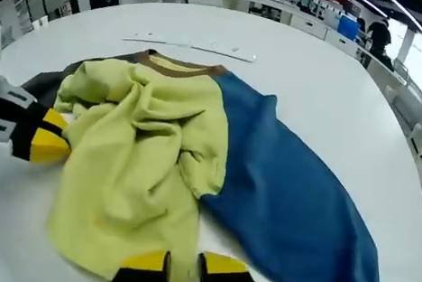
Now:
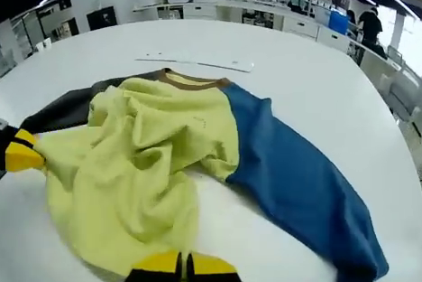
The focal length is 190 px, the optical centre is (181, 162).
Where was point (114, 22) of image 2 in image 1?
[115, 3]
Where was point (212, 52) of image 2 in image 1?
[211, 37]
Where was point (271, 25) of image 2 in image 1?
[278, 21]
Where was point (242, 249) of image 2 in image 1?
out of view
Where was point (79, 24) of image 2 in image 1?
[81, 4]
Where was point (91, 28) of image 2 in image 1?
[91, 7]
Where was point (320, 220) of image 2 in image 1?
[320, 263]
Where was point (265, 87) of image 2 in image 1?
[267, 81]
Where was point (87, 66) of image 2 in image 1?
[73, 45]
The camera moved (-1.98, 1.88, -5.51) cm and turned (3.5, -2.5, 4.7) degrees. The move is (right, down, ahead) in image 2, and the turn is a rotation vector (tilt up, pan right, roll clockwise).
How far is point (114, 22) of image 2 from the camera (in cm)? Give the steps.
Same point in image 1: (115, 3)
Lens distortion: too large to triangulate
Depth ≈ 183.5 cm
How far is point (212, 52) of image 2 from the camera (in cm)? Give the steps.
Same point in image 1: (211, 37)
Lens distortion: too large to triangulate
Depth ≈ 43.2 cm
